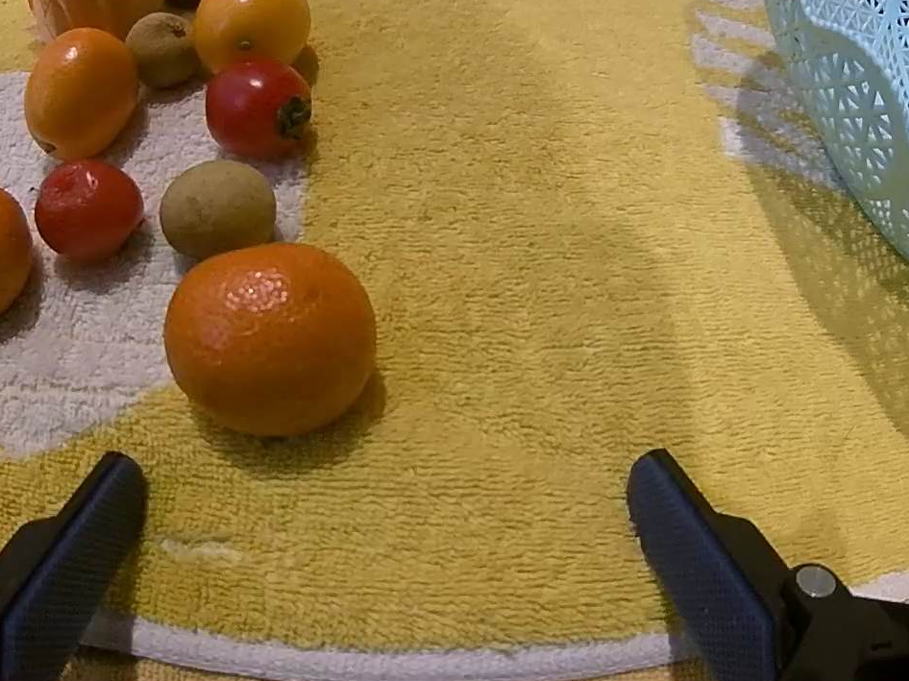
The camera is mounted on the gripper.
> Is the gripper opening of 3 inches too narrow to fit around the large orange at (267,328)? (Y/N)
N
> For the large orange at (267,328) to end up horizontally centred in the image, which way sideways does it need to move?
right
